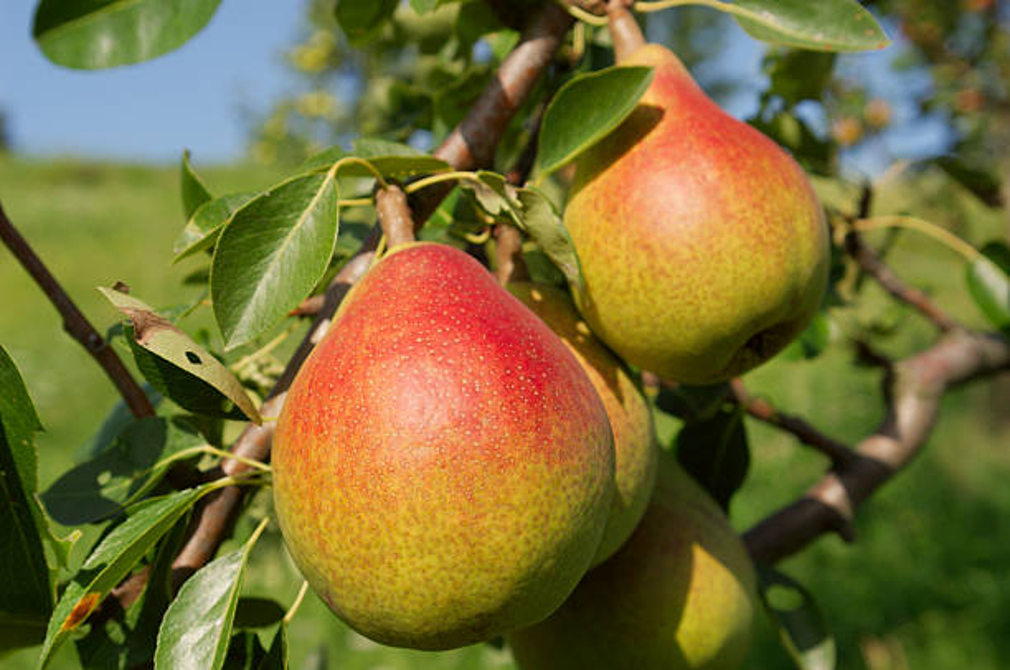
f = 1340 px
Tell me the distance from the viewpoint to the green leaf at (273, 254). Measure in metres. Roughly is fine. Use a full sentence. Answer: From the lens, the green leaf at (273, 254) is about 0.31 metres away.
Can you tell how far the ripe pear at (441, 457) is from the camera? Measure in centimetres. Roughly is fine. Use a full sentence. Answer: Seen from the camera, the ripe pear at (441, 457) lies at a depth of 28 centimetres.
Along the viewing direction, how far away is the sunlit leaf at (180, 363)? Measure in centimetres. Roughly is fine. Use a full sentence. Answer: From where the picture was taken, the sunlit leaf at (180, 363) is about 30 centimetres away.
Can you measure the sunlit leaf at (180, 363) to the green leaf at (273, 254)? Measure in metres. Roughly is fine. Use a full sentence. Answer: The sunlit leaf at (180, 363) and the green leaf at (273, 254) are 0.03 metres apart.
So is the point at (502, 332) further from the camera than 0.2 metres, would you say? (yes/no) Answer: yes
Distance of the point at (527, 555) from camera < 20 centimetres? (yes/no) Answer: no
